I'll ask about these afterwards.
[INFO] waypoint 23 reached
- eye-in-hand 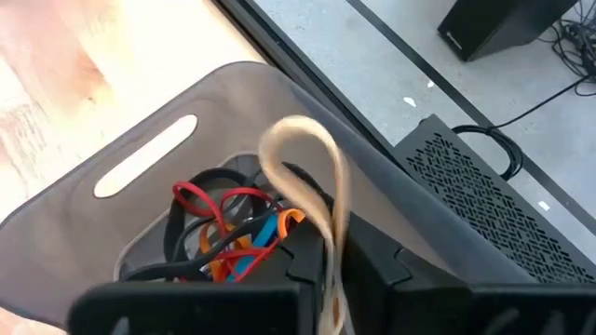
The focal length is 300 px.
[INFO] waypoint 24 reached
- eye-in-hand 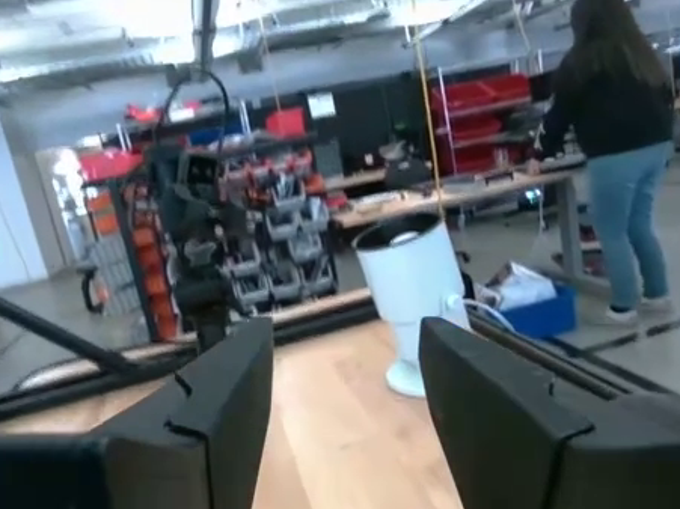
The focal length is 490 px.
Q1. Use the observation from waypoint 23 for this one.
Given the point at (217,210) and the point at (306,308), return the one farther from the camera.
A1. The point at (217,210)

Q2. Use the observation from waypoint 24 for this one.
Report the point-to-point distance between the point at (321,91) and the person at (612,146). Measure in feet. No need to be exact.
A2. 10 feet

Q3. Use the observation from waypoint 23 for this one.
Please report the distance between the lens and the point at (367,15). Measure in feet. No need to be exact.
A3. 5 feet

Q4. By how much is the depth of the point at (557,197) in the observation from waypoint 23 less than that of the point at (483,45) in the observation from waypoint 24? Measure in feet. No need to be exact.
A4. 12 feet

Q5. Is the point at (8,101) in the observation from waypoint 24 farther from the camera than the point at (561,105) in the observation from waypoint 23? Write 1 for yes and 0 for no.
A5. 1

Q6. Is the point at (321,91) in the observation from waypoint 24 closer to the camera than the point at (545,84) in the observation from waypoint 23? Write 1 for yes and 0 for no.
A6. 0

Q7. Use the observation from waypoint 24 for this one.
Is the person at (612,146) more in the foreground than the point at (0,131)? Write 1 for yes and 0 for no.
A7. 1

